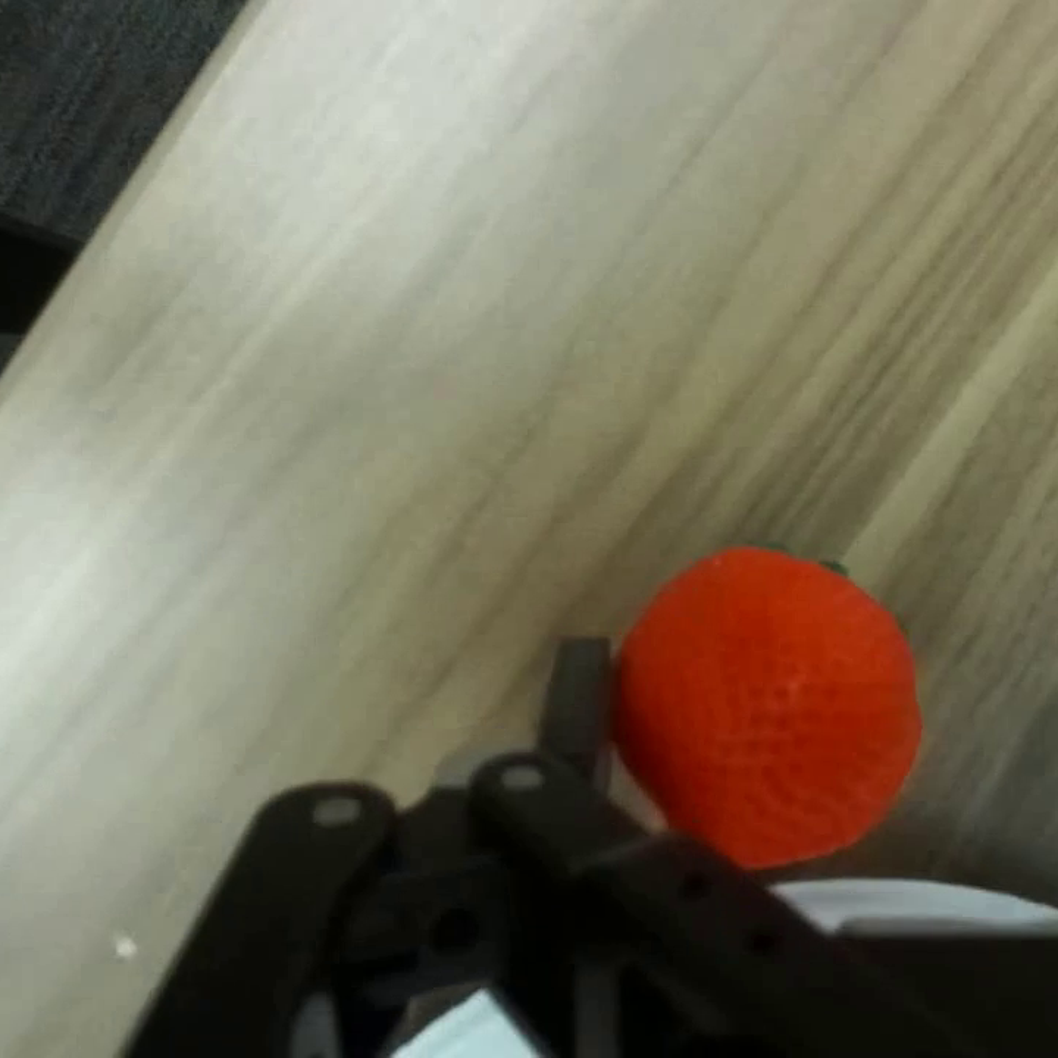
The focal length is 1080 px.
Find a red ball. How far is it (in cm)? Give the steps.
Location: (766, 707)
Opposite edges: (633, 627), (901, 786)
Span in pixels = sqrt((901 - 633)^2 + (786 - 627)^2) = 312 px
Physical span: about 4.4 cm
Depth = focal length * physical span / span in pixels = 1080 * 4.4 / 312 = 15.2 cm
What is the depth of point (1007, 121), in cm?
17.6
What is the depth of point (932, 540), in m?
0.184
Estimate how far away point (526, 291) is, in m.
0.167
